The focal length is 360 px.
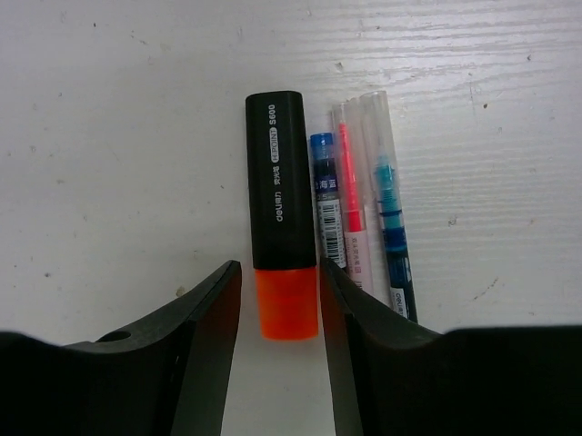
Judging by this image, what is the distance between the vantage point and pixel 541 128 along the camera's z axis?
0.474 feet

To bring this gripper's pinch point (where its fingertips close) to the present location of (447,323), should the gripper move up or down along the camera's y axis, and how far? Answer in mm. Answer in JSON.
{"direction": "down", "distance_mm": 27}

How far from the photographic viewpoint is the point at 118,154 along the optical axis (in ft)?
0.540

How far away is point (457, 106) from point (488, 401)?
5.59 inches

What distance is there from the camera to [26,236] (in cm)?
17.6

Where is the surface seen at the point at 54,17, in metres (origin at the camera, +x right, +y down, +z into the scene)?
(-0.106, -0.091, 0.158)

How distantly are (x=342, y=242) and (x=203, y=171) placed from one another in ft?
0.228

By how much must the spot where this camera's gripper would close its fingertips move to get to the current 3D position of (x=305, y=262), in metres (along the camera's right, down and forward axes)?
(0.010, -0.002, 0.001)

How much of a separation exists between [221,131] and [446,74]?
0.097 metres

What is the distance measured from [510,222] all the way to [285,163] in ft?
0.322

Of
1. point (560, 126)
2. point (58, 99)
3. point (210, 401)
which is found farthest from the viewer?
point (58, 99)

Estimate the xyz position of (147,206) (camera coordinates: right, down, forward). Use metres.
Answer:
(-0.068, -0.007, 0.167)

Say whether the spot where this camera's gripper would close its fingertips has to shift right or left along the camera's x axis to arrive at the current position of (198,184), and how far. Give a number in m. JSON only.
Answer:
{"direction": "left", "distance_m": 0.037}

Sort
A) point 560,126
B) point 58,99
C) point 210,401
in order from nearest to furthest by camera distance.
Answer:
point 210,401 → point 560,126 → point 58,99

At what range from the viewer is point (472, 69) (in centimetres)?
14.4

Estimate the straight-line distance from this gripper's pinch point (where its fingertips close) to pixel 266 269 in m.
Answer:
0.006

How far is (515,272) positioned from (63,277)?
21.2cm

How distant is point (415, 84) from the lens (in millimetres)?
147

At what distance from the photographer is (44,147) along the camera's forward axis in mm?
168

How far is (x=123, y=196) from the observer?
6.60 inches

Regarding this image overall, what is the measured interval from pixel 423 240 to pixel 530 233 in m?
0.044

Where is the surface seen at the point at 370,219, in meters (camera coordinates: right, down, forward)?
(0.034, -0.001, 0.157)

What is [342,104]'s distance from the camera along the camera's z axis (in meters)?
0.151

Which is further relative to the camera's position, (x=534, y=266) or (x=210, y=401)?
(x=534, y=266)

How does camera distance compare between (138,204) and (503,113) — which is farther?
(138,204)

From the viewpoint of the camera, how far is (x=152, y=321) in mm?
85

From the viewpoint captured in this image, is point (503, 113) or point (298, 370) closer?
point (503, 113)
